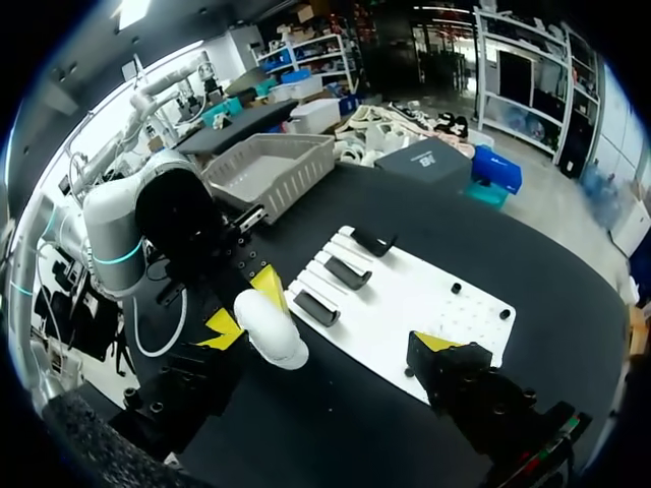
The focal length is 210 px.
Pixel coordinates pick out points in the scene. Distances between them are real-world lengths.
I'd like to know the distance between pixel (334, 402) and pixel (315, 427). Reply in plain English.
About 1.6 in apart.
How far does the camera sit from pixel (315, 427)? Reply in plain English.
It's about 7.6 in away.
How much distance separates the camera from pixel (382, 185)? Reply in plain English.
I'd say 16.0 in.
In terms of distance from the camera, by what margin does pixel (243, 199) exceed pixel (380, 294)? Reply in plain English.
I'd say 3.4 in.
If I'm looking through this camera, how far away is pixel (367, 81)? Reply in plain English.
Depth: 107.8 in.
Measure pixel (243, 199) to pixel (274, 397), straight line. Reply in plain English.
Looks like 12.6 in.
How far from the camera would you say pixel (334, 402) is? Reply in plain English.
Its depth is about 8.2 in.
